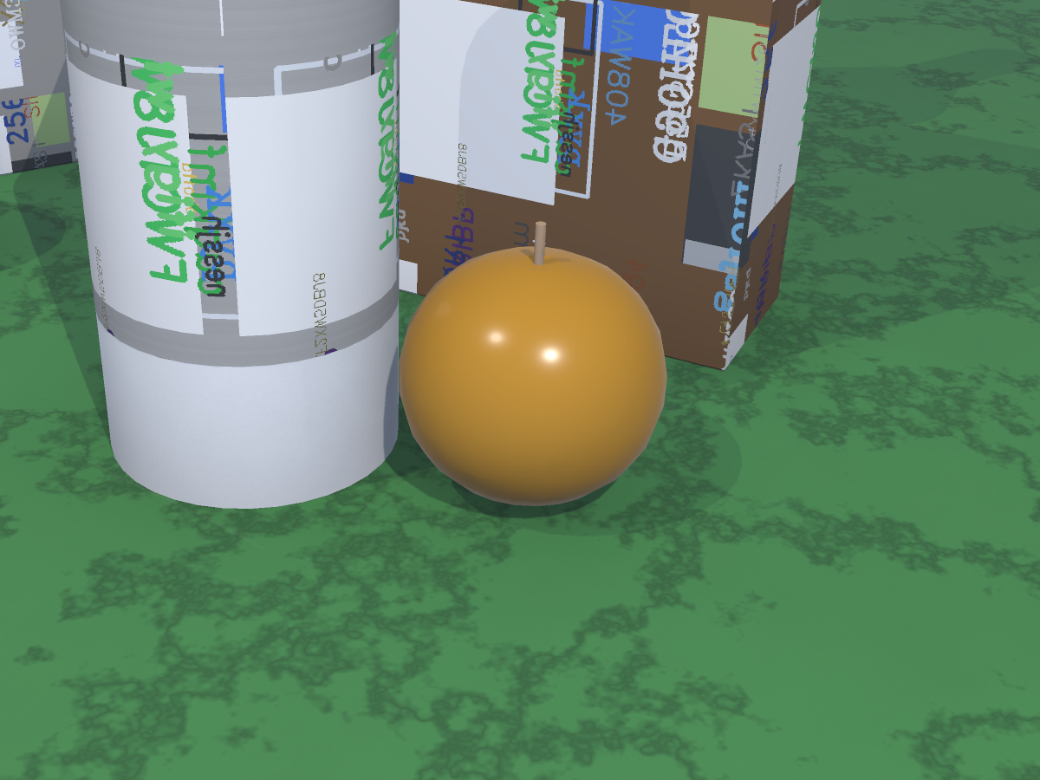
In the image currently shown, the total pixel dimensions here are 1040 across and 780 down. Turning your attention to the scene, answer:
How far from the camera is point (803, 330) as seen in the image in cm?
45.1

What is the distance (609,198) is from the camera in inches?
16.36

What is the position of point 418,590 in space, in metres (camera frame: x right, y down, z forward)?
(-0.023, 0.046, 0.328)

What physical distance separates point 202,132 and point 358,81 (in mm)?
36

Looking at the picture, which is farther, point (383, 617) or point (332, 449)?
point (332, 449)

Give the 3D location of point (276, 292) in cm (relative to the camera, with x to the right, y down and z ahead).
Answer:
(-5.6, -2.2, 32.6)

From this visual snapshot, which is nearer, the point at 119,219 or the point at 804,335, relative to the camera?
the point at 119,219

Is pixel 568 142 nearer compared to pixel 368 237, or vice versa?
pixel 368 237

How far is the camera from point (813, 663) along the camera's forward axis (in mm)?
311

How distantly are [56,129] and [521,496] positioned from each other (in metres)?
0.291

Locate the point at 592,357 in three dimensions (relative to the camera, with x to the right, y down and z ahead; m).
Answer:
(0.016, -0.007, 0.325)

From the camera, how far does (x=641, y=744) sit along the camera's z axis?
0.287 metres

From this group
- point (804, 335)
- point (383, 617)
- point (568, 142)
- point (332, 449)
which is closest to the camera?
point (383, 617)

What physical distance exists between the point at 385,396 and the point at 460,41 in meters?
0.115

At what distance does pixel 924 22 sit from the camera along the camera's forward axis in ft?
2.569

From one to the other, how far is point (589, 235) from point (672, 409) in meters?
0.059

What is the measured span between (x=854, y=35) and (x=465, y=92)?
0.399 metres

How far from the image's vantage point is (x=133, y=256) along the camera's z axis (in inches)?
12.79

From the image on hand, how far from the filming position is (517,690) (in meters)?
0.300

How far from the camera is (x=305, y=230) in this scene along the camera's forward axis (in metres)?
0.322

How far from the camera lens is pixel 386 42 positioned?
322 mm

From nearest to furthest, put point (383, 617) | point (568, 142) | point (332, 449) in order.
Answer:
point (383, 617) < point (332, 449) < point (568, 142)

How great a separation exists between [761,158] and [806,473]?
9.1 centimetres
